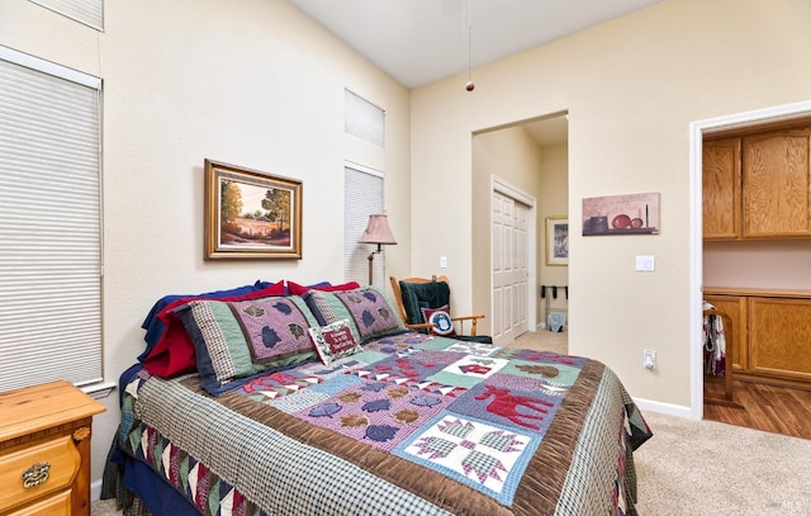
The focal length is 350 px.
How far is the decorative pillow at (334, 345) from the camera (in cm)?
202.7
